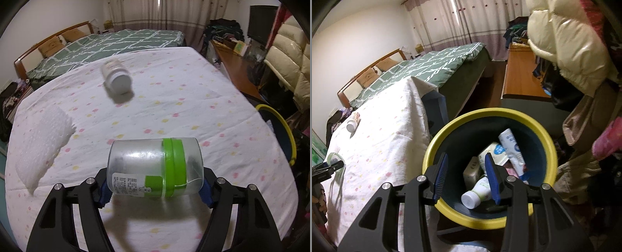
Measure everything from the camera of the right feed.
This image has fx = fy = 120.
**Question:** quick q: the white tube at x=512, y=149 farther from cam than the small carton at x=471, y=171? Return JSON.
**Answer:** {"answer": false}

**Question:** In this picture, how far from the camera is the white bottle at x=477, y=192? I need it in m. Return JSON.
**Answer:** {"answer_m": 0.227}

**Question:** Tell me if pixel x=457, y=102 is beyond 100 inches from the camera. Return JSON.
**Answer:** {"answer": false}

